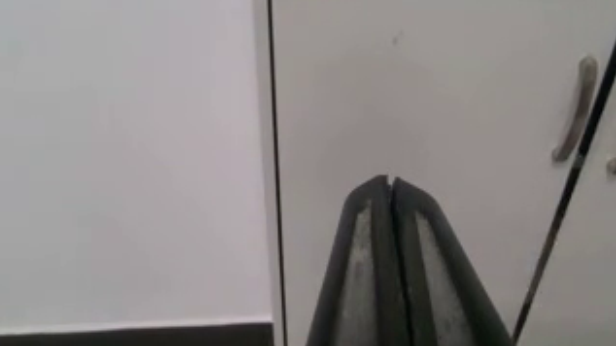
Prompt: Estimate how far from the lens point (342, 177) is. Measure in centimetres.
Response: Approximately 47.6cm.

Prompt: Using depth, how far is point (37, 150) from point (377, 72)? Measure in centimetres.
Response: roughly 51.0cm

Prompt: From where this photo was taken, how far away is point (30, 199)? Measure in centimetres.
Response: It's 82.3cm away.

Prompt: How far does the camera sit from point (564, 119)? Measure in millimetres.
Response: 465mm from the camera.

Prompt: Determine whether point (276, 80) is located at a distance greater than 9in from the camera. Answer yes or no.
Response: yes

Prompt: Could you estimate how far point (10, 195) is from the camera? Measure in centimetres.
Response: It's 81.7cm away.

